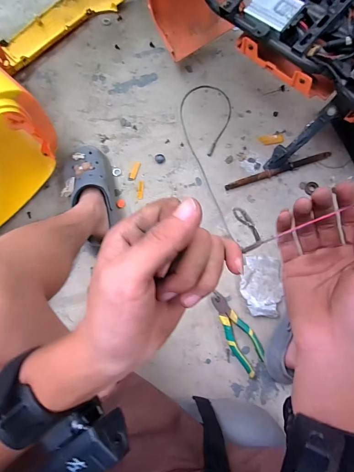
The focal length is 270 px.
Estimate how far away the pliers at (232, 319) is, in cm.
59.6
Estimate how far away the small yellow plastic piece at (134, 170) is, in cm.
70.3
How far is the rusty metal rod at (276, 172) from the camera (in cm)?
69.1
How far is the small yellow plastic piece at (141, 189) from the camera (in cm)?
68.2
